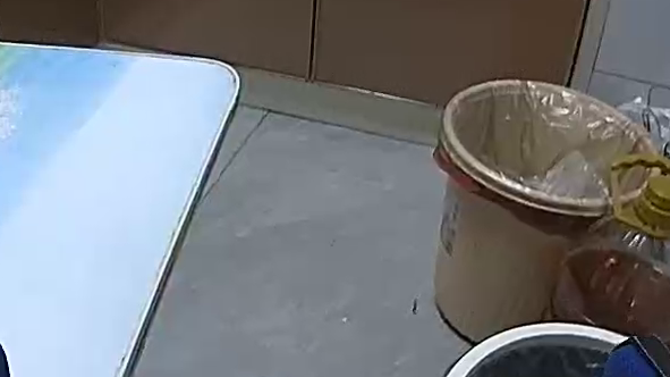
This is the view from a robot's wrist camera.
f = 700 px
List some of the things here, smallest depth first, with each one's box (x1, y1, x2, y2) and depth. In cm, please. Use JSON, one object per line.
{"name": "clear plastic wrapper", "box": [440, 81, 651, 217], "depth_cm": 87.7}
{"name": "beige trash can", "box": [434, 79, 652, 341], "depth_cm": 90.1}

